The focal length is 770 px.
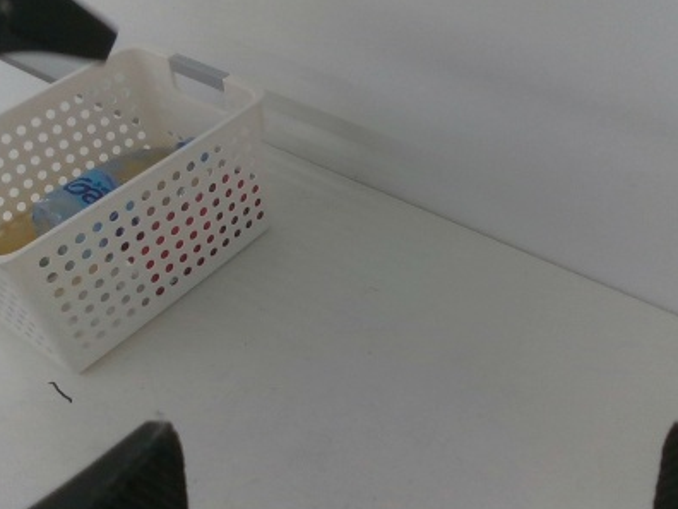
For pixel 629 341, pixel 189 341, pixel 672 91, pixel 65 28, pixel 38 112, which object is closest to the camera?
pixel 65 28

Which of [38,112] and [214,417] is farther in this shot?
[38,112]

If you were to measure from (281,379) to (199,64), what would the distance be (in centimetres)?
29.7

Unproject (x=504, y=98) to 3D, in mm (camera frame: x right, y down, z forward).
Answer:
(130, -123, 610)

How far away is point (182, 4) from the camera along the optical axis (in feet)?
2.668

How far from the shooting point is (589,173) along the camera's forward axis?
598 millimetres

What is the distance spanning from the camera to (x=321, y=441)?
56.2 cm

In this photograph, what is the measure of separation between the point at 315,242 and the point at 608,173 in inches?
10.76

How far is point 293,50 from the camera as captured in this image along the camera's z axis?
74.0 cm

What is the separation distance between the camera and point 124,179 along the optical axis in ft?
2.450

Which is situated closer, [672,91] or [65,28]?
[65,28]

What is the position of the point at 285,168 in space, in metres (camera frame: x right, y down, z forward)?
(-0.057, -0.091, 0.825)

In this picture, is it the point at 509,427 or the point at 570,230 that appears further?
the point at 570,230

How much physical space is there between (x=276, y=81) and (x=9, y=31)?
43.4 centimetres

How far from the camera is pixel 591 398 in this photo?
568 millimetres

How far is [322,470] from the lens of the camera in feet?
1.783

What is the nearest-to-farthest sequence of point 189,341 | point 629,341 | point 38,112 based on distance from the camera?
point 629,341, point 189,341, point 38,112

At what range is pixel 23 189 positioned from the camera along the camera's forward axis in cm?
70.7

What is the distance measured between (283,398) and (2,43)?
327 millimetres

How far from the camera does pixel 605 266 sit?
0.644 m

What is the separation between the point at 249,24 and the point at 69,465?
43.6 centimetres

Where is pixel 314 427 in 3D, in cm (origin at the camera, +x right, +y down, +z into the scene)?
(-1.8, 12.8, 57.1)

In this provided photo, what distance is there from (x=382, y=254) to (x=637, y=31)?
0.294 meters
